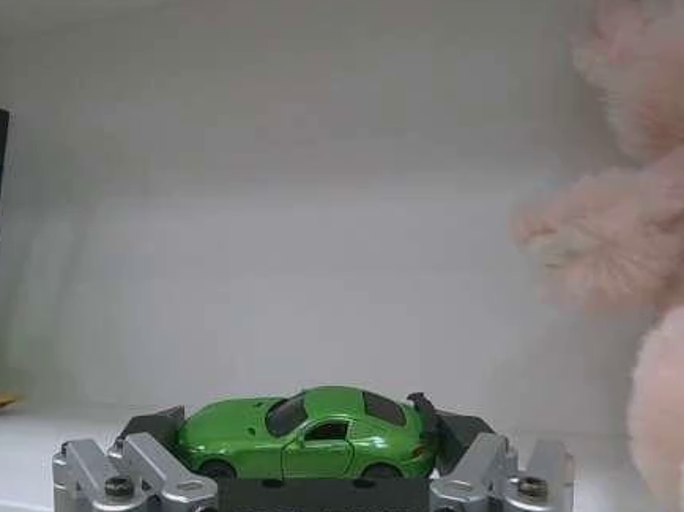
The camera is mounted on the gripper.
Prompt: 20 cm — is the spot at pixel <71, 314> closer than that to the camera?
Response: No

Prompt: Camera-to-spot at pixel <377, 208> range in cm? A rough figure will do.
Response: 42 cm.

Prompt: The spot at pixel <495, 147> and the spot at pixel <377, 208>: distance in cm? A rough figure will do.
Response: The distance is about 8 cm.

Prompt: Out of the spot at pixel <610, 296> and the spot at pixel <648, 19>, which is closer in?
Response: The nearer one is the spot at pixel <610, 296>.

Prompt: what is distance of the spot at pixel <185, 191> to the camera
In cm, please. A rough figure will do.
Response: The camera is 47 cm from the spot at pixel <185, 191>.

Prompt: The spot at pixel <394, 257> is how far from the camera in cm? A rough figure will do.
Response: Depth: 42 cm.

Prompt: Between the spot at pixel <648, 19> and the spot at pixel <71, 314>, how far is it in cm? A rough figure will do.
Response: Best guess: 44 cm.

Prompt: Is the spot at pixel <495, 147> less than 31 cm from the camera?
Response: No

